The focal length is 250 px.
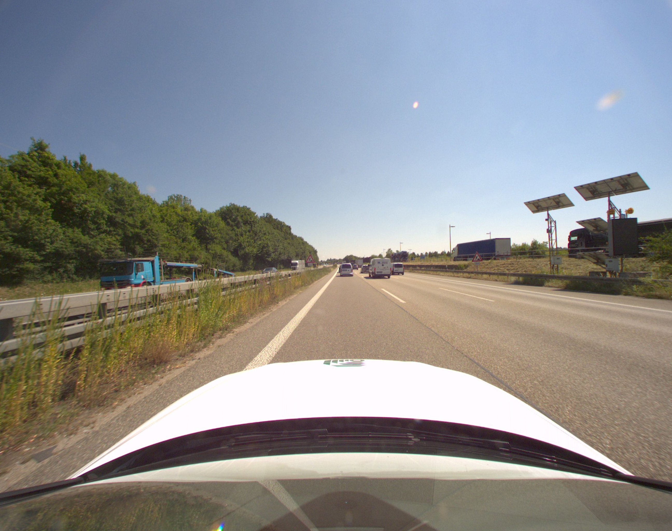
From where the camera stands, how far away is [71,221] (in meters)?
26.3

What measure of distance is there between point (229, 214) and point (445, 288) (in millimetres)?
66118

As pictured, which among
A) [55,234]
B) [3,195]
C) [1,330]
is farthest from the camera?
[55,234]

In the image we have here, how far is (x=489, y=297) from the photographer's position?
11.3 metres

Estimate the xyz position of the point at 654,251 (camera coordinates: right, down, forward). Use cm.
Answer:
(1826, -69, 1463)

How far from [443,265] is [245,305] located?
126ft

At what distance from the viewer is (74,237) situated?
25000mm

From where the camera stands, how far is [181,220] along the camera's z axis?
4638 cm

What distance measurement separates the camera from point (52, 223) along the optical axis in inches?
908

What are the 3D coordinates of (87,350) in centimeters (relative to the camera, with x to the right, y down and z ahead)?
(-318, 107, 316)

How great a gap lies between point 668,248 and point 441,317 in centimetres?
1680

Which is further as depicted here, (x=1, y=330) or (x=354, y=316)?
(x=354, y=316)

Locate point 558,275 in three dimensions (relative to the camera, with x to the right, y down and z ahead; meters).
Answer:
(13.76, 0.70, 15.89)

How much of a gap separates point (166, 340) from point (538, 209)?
1012 inches

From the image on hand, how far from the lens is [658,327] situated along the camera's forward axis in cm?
581

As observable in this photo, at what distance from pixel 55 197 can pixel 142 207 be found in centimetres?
860

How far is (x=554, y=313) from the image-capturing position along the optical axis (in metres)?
7.58

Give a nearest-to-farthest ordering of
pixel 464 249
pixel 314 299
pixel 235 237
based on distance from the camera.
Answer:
pixel 314 299
pixel 464 249
pixel 235 237

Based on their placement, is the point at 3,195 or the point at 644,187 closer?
the point at 644,187

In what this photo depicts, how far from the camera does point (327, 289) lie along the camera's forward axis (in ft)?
54.4

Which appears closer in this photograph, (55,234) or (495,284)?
(495,284)

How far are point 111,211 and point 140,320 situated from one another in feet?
120

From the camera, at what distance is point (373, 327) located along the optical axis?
20.4 feet
